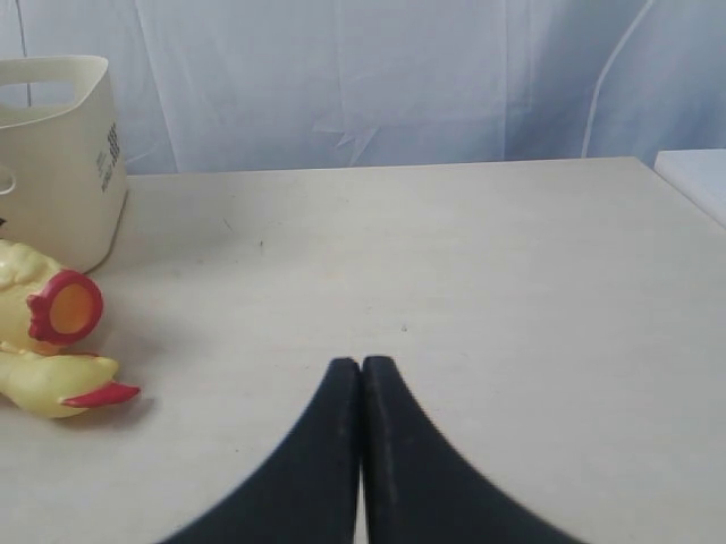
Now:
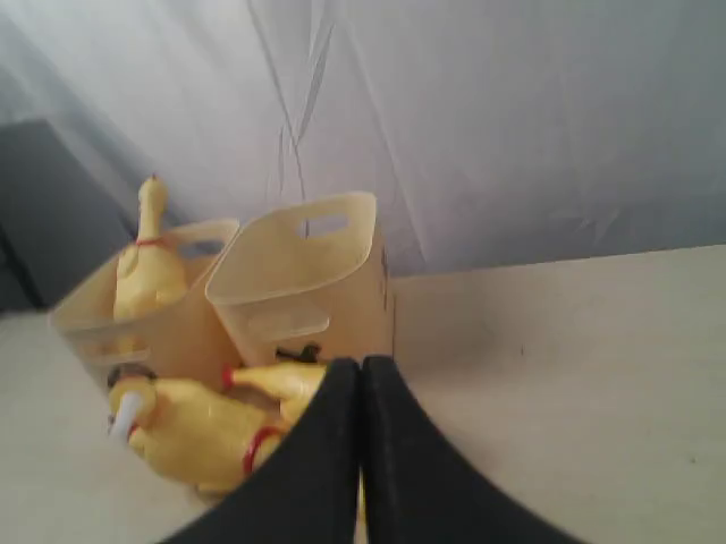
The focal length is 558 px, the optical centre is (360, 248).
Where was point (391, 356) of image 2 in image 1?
[110, 246]
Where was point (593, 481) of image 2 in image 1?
[312, 357]
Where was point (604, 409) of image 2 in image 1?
[333, 293]
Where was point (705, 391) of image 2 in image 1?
[427, 277]
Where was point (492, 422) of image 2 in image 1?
[216, 308]
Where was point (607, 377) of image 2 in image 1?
[342, 266]
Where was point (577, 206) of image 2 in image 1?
[340, 121]
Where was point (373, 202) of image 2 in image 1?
[103, 65]
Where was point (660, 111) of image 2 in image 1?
[422, 31]
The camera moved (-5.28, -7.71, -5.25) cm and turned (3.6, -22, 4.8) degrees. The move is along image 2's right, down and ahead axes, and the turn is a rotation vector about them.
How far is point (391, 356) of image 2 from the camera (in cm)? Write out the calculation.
Same point in image 1: (110, 246)
Lens distortion: small
Without the rotation = (110, 246) rotated by (-3.6, 22, -4.8) degrees = (341, 291)
Shift in y = 291 - 356 = -65 px
Pixels from centre = 291 - 248 = 43 px
Depth = (focal length * move down - pixels from centre * move ahead) / shift = (558 * (-7.71) - 43 * (-5.25)) / (-65) = (-4302.18 - (-225.75)) / (-65) = -4076.43 / (-65) = 62.7 cm
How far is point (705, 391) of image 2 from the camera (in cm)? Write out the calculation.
Same point in image 1: (427, 277)
Lens distortion: small
Without the rotation = (427, 277) rotated by (-3.6, 22, -4.8) degrees = (673, 303)
Shift in y = 303 - 391 = -88 px
Pixels from centre = 303 - 248 = 55 px
Depth = (focal length * move down - pixels from centre * move ahead) / shift = (558 * (-7.71) - 55 * (-5.25)) / (-88) = (-4302.18 - (-288.75)) / (-88) = -4013.43 / (-88) = 45.6 cm
